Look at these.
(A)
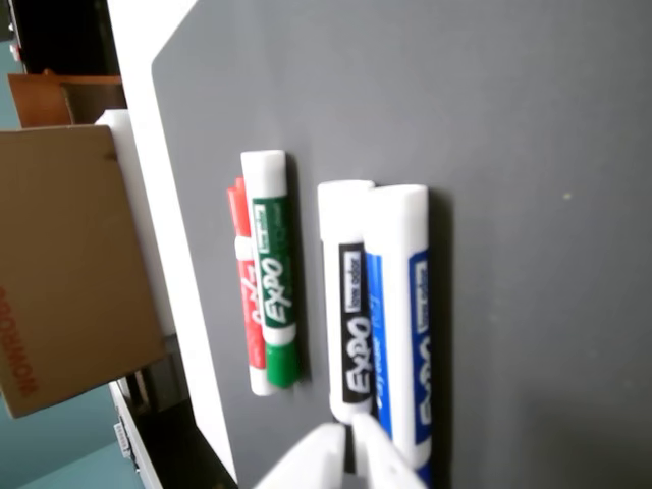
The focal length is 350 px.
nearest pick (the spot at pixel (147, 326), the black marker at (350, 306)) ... black marker at (350, 306)
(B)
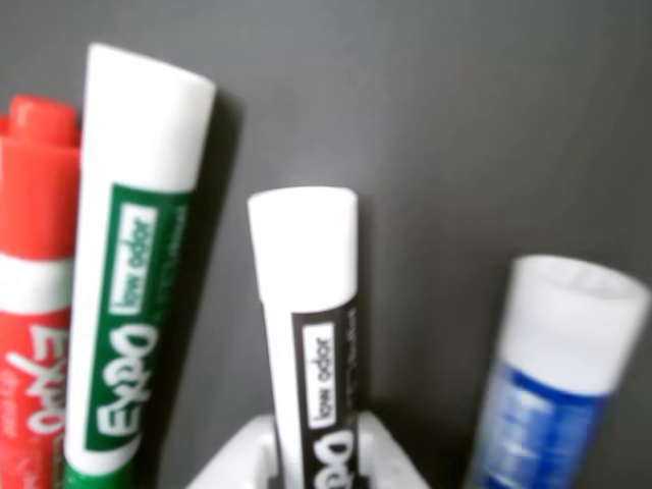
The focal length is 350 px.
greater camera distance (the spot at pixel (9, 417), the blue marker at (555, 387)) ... spot at pixel (9, 417)
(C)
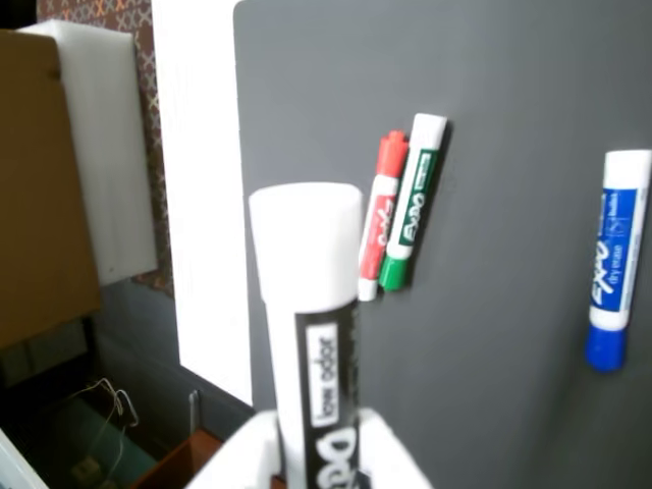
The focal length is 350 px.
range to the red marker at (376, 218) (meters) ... 0.248
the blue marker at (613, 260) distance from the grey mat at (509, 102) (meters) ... 0.101
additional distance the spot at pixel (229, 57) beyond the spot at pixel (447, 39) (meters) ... 0.096
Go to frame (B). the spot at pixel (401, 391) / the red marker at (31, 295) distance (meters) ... 0.083
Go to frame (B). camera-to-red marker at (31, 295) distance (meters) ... 0.072
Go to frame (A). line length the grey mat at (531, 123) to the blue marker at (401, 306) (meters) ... 0.054
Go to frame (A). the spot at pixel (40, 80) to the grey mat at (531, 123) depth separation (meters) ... 1.891
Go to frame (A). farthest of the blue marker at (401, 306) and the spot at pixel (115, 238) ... spot at pixel (115, 238)
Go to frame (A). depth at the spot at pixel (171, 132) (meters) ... 0.276
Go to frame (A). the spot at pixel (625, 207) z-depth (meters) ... 0.068
